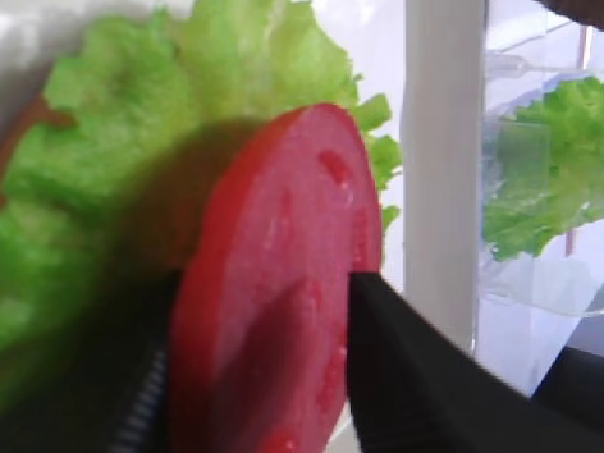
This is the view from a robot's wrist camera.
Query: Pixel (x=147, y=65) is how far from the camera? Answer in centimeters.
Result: About 10.5 centimeters
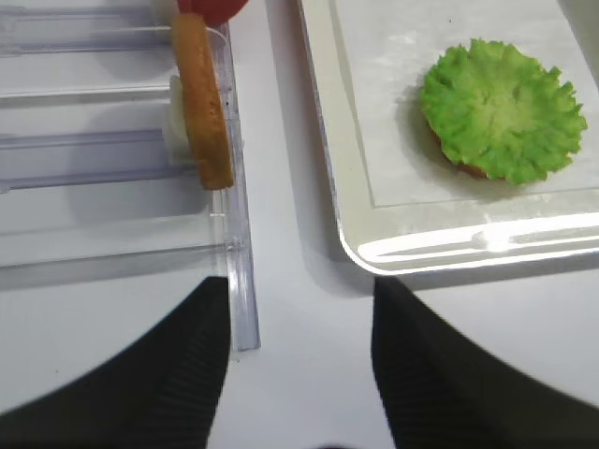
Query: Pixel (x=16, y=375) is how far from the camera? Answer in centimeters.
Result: About 25.6 centimeters
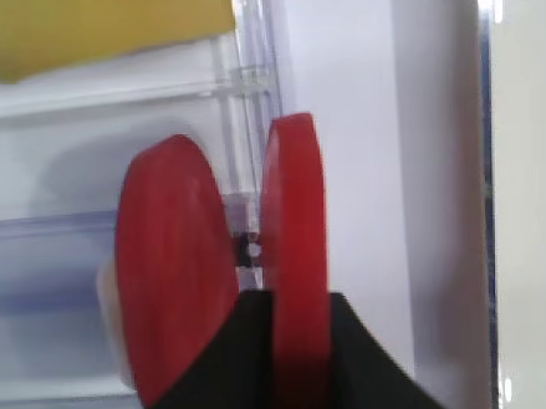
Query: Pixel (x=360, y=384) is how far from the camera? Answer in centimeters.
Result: About 8.2 centimeters
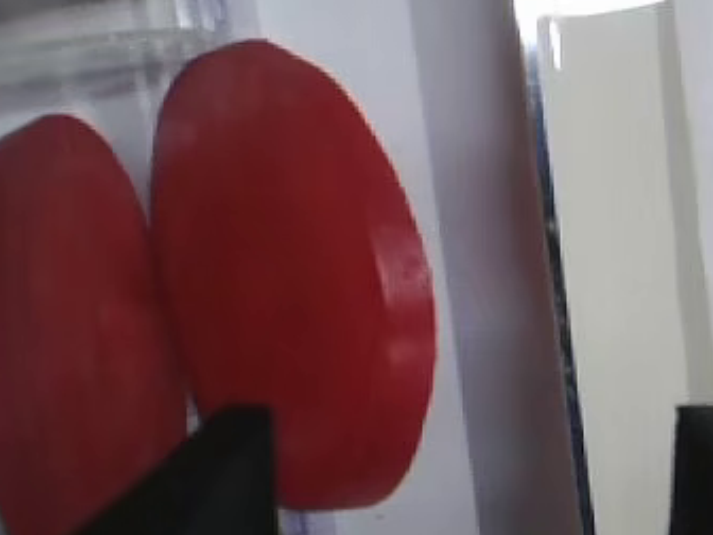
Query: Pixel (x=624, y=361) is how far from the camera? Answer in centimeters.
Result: About 22.2 centimeters
